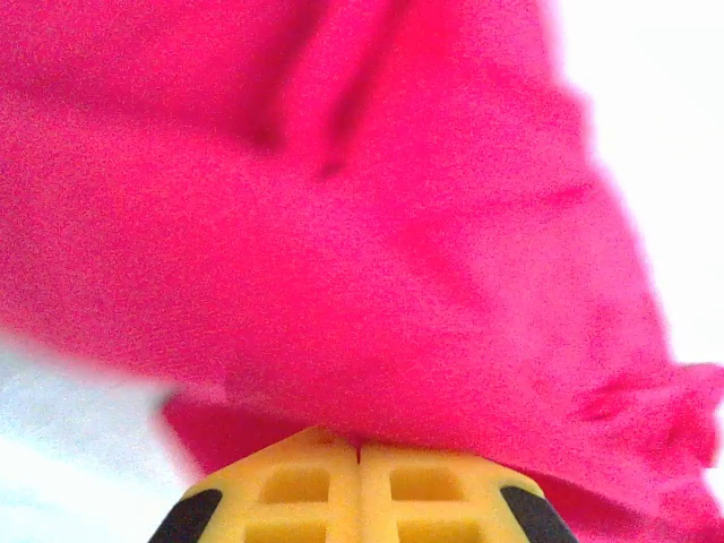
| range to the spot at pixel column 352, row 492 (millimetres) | 62 |
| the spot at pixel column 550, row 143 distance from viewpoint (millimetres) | 180 |
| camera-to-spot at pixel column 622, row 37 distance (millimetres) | 214 |
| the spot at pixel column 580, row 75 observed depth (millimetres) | 202 |
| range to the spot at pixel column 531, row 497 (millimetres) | 60 |
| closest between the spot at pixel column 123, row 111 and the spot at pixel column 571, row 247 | spot at pixel column 123, row 111 |
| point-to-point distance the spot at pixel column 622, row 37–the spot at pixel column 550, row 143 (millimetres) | 87 |
